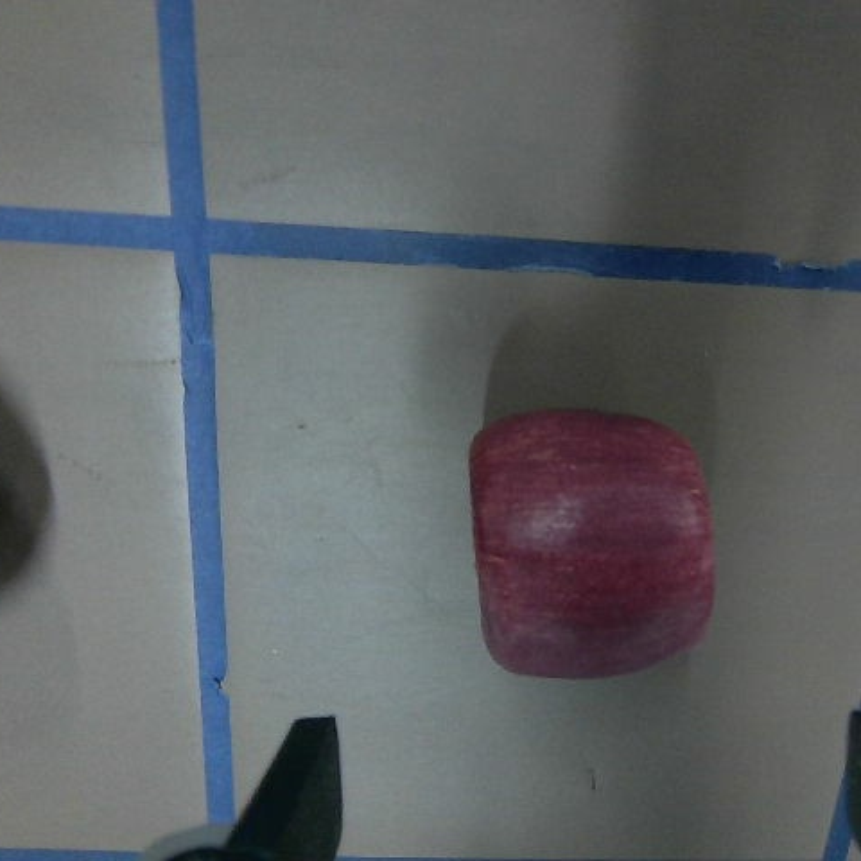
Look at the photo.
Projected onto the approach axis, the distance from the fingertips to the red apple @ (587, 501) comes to 56mm.
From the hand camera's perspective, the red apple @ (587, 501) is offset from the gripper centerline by 34mm up.
